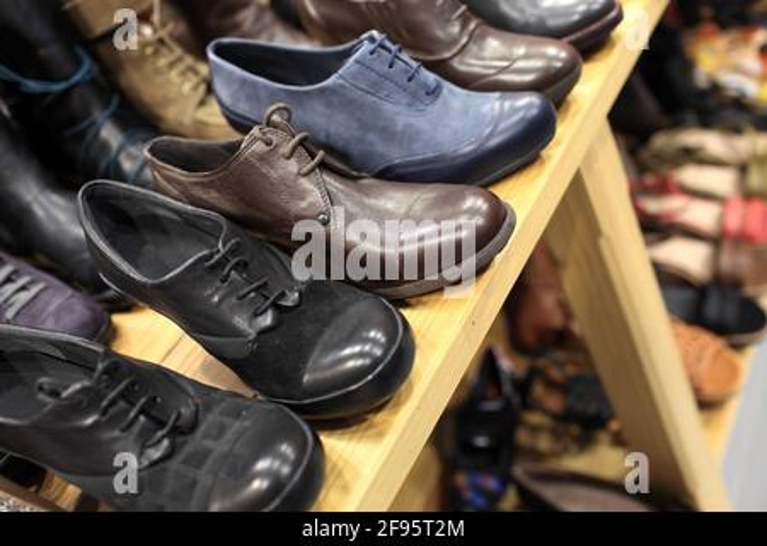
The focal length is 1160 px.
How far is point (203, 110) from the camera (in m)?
1.03
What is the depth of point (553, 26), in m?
0.97
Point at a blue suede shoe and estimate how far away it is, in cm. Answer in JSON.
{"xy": [382, 108], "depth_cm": 85.5}
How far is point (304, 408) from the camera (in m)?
0.75
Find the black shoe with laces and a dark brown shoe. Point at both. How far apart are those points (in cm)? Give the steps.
Black shoe with laces: pixel (247, 304), depth ≈ 77.5 cm
Dark brown shoe: pixel (338, 205), depth ≈ 81.4 cm
Difference in the image plane ≈ 9.0 cm
Depth difference = 81.4 − 77.5 = 3.9 cm
Straight-line distance = √(difference in the image plane² + depth difference²) = √(9.0² + 3.9²) = 9.8 cm
